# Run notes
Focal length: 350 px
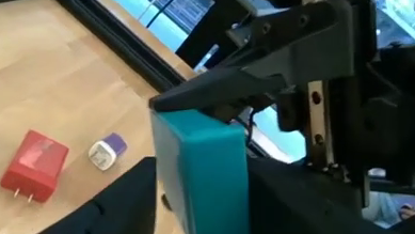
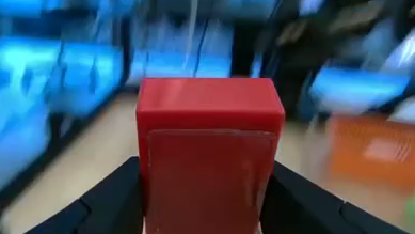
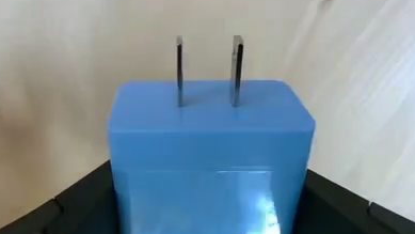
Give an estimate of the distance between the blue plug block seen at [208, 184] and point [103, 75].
Approx. 0.06 m

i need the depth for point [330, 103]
Approx. 0.14 m

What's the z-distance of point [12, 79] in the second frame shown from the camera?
Approx. 3.18 m

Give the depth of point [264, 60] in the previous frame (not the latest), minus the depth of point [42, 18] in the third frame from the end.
0.61 m

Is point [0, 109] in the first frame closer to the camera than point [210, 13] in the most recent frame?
No

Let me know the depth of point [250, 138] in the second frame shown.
Approx. 0.09 m

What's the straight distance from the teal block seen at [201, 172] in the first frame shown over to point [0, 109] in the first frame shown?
Approx. 0.35 m

